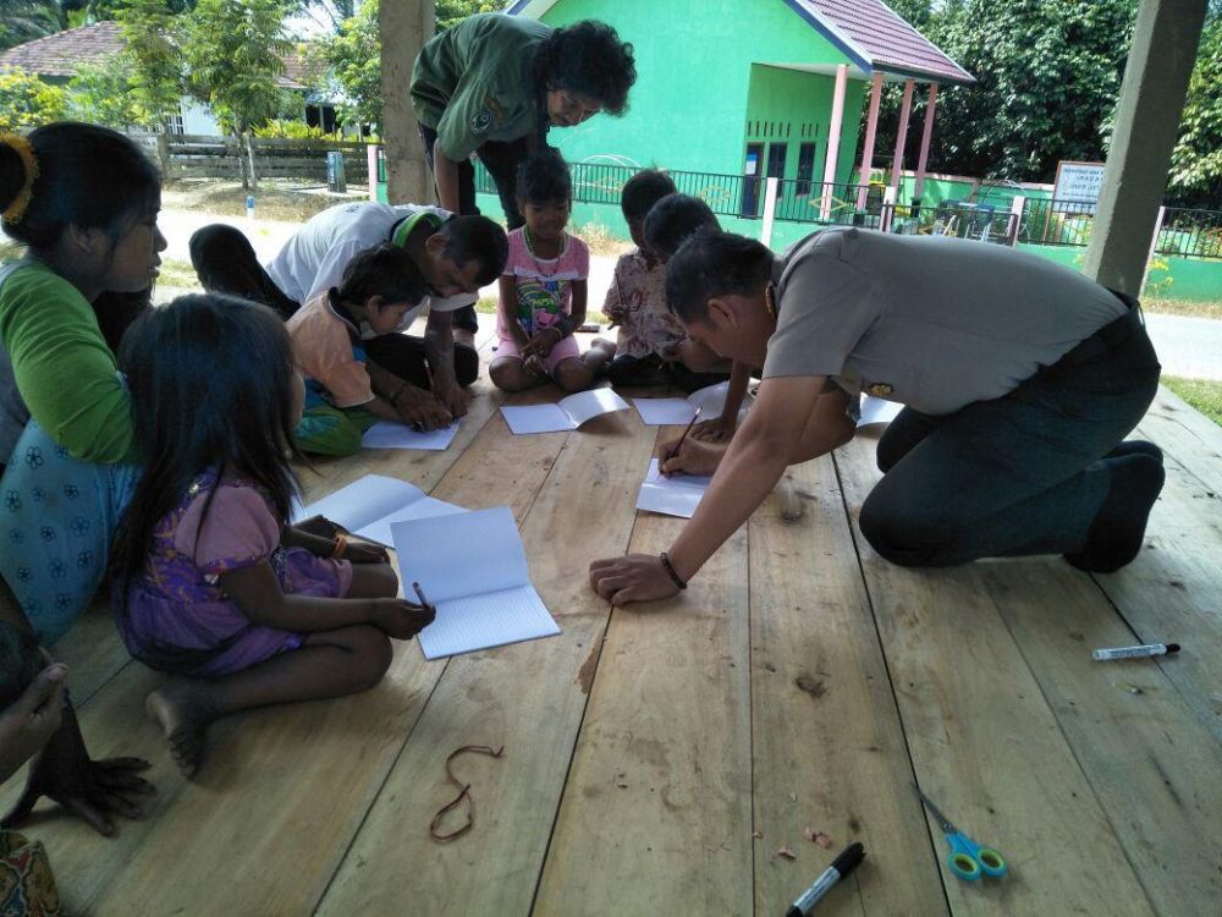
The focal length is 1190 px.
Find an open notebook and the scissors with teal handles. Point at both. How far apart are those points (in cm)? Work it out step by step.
Open notebook: pixel (376, 506), depth ≈ 216.6 cm
Scissors with teal handles: pixel (965, 849), depth ≈ 139.9 cm
Gap across the image ≈ 92.3 cm
Depth gap = 216.6 − 139.9 = 76.7 cm
Total distance = √(gap across the image² + depth gap²) = √(92.3² + 76.7²) = 120.0 cm
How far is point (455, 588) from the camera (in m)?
1.84
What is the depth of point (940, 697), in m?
1.69
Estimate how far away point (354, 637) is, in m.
1.59
